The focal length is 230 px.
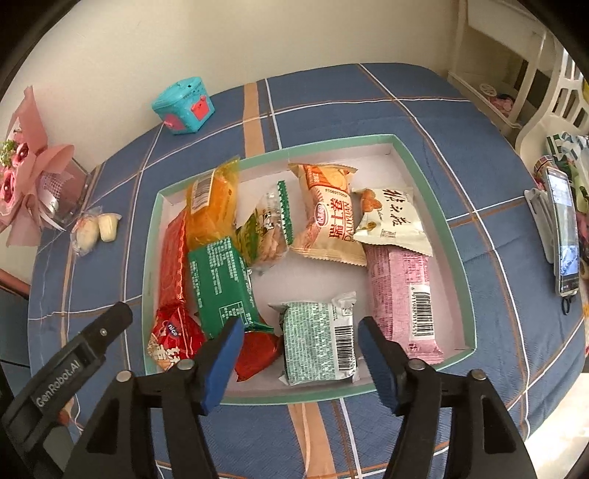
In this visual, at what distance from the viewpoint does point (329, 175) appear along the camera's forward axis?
18.8 centimetres

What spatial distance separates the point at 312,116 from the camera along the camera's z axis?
276 millimetres

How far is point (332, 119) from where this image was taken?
0.268 metres

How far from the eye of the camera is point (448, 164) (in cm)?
22.2

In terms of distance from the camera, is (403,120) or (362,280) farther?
(403,120)

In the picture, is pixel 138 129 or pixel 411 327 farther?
pixel 138 129

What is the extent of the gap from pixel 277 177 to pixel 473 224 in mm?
229

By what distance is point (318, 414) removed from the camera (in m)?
0.160

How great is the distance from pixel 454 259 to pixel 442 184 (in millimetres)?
107

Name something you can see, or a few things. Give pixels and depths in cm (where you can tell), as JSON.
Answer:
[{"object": "orange bag", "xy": [211, 203], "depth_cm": 18.8}, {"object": "stand", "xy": [540, 226]}, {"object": "green-white packet", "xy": [316, 342], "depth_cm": 15.5}, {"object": "green pack", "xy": [220, 283], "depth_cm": 15.5}, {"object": "pink pack", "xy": [401, 294], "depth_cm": 14.9}]

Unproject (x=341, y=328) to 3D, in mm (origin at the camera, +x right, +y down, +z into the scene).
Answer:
(31, 50, 155)

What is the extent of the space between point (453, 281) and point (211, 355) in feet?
0.629

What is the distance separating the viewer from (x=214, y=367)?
0.075 metres

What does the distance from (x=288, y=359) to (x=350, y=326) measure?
0.051 meters

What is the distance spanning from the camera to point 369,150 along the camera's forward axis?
0.752 ft

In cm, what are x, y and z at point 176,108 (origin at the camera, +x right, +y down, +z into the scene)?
(-19.3, -24.0, 26.3)

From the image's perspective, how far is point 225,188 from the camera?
0.203m

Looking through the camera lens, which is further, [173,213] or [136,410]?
[173,213]
